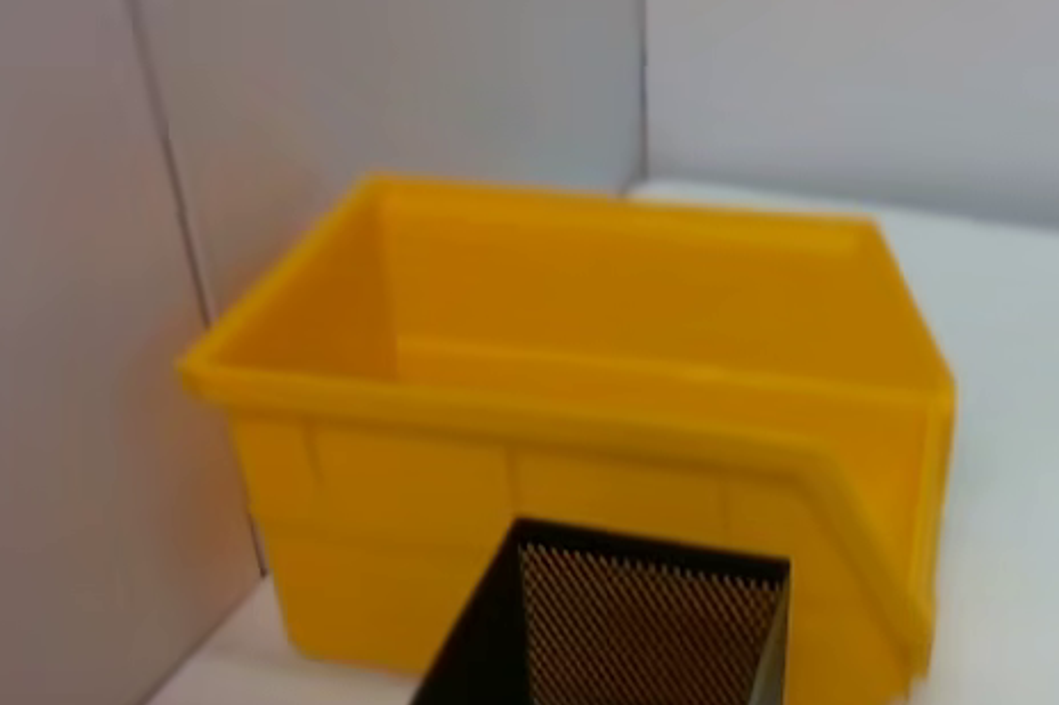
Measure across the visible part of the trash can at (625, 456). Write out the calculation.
Actual size ≈ 23.0 cm
Endpoints: (227, 422), (945, 484)
Apparent size = √((945 - 227)² + (484 - 422)²) = 721 px
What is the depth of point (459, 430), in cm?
39.1
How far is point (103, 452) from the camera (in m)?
0.418
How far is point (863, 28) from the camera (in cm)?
75.0
